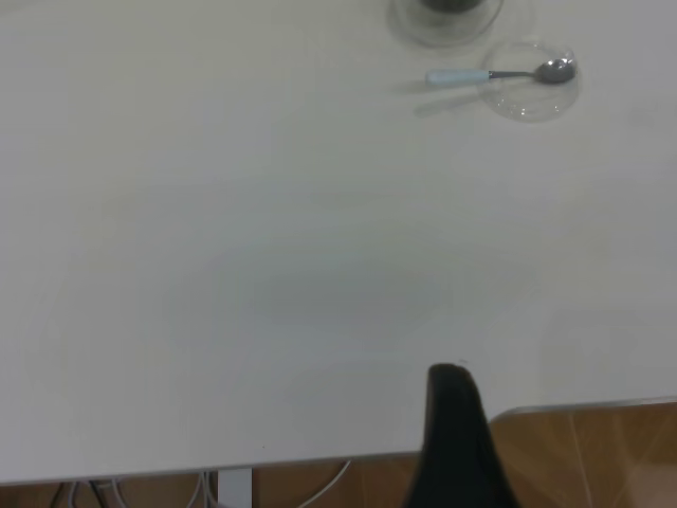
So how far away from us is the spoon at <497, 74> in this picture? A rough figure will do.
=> Estimated at 58cm.
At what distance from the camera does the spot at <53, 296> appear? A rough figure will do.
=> The depth is 50cm.
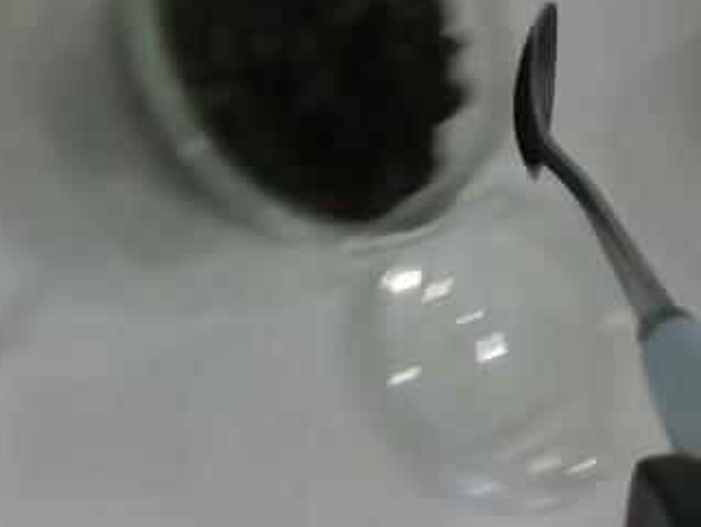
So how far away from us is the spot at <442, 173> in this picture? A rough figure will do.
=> Estimated at 28cm.
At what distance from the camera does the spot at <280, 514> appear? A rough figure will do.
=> The depth is 33cm.
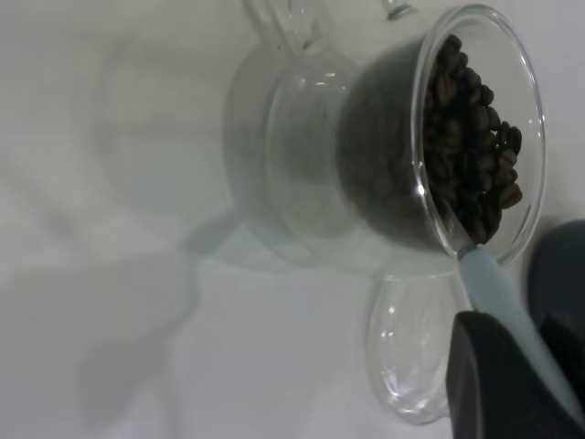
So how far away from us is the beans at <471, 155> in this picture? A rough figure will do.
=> Estimated at 21cm.
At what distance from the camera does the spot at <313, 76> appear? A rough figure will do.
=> The depth is 25cm.
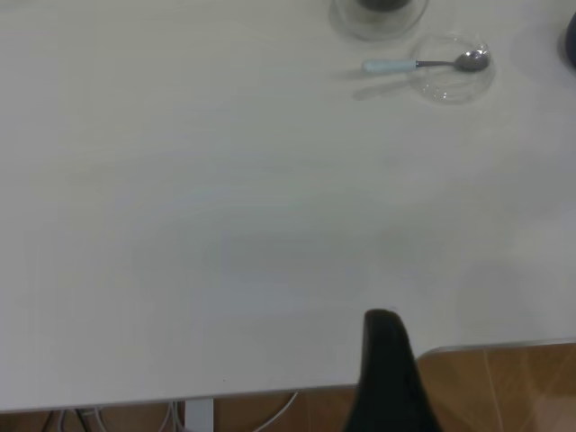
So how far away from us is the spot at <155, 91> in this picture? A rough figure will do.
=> Estimated at 58cm.
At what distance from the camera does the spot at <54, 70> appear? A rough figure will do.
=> The depth is 59cm.
